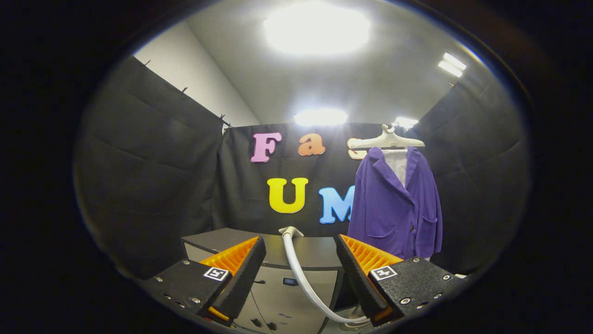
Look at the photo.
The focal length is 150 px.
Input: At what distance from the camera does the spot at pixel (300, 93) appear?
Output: Maybe 2.261m.
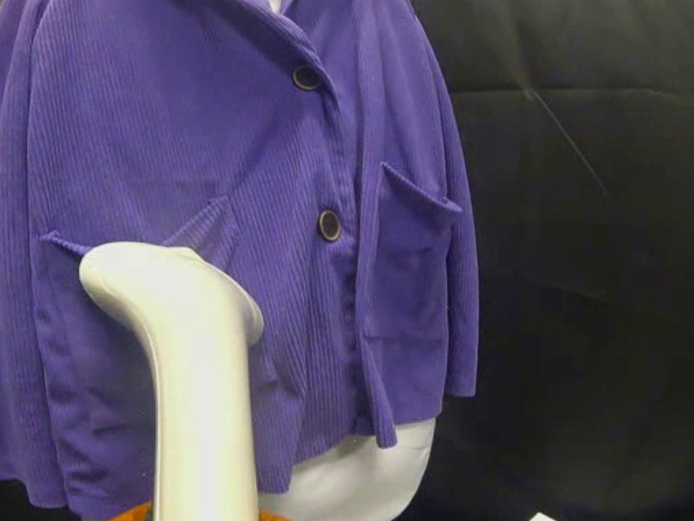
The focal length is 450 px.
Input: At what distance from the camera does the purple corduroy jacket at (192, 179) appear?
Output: Maybe 0.261m.
